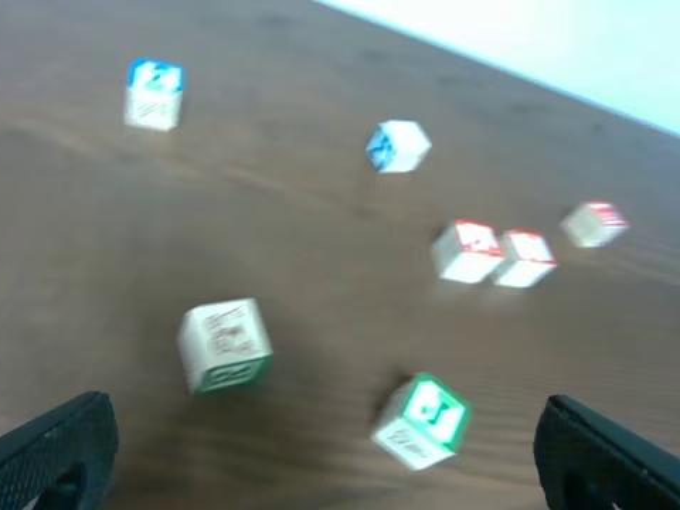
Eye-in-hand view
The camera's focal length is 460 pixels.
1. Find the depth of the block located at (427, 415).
about 0.215 m
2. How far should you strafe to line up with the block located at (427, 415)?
0.050 m to the right
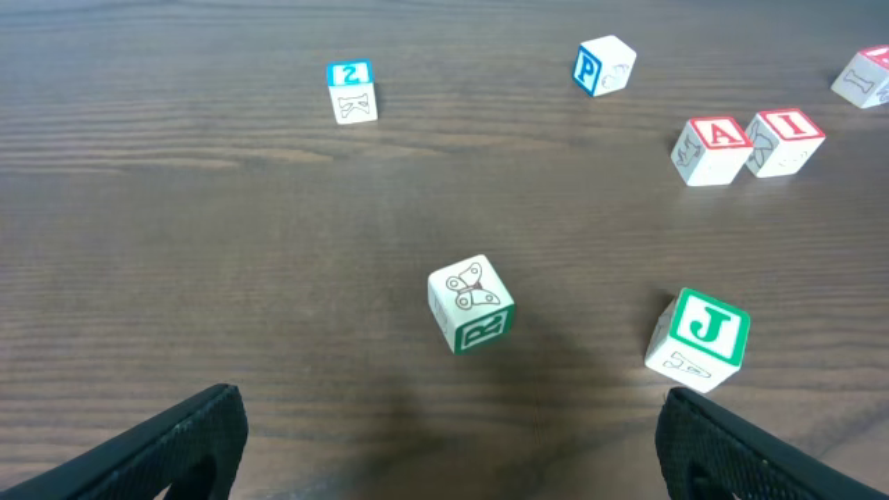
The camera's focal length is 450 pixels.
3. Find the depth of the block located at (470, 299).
about 0.200 m
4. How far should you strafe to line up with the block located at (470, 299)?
0.011 m to the right
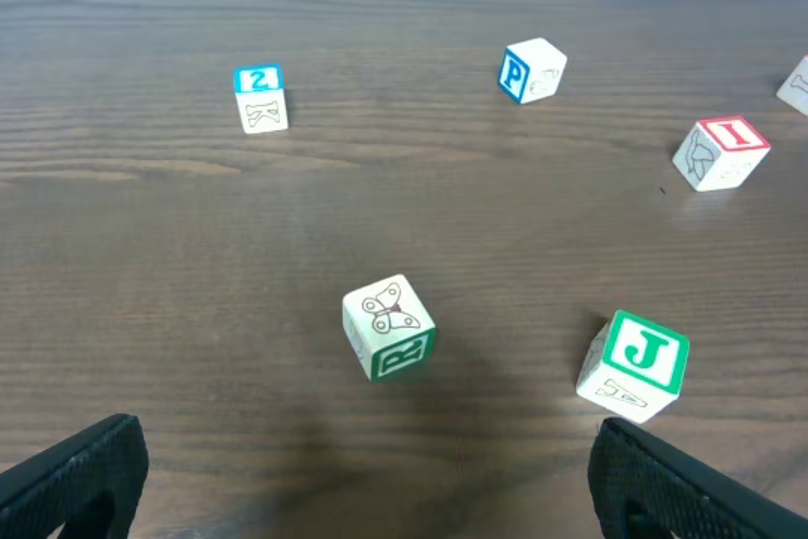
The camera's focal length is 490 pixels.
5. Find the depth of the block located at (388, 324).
about 0.199 m
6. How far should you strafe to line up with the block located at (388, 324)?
0.011 m to the right
